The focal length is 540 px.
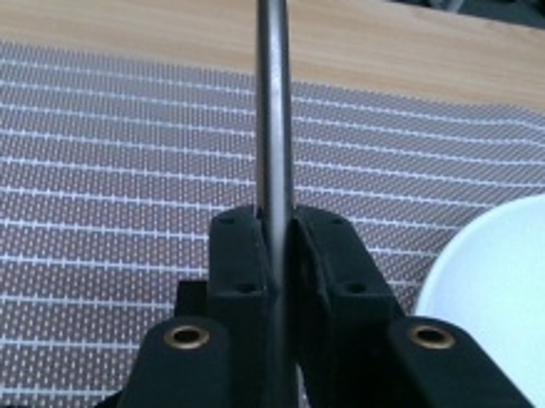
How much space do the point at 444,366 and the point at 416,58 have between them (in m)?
0.24

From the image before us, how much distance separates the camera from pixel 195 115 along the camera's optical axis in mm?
205

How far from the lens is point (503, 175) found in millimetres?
232

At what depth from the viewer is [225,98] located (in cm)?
21.7

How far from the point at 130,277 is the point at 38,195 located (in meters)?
0.04

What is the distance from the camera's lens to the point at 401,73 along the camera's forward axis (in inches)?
10.44

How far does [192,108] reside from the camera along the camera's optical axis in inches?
8.18

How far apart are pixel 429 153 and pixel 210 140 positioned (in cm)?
9.2

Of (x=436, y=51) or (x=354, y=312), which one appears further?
(x=436, y=51)

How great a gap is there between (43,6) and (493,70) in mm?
221

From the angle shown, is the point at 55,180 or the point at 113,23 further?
the point at 113,23

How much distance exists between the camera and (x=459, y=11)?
76.80 inches

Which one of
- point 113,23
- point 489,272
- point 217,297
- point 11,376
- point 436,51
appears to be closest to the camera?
point 217,297

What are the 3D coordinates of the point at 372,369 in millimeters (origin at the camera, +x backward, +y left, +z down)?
(-79, -14, 24)

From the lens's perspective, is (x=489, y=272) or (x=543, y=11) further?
(x=543, y=11)

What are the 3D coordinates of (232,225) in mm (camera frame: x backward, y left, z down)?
(-100, 8, 4)

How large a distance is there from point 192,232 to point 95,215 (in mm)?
30

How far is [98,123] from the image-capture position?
0.619 feet

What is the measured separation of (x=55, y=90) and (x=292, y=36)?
0.387 ft

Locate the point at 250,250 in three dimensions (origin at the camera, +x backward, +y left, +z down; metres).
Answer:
(-0.091, 0.004, 0.008)

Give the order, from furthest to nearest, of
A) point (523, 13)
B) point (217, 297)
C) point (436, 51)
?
1. point (523, 13)
2. point (436, 51)
3. point (217, 297)

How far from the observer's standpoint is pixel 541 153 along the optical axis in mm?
250

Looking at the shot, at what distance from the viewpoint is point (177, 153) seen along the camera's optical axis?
190 millimetres
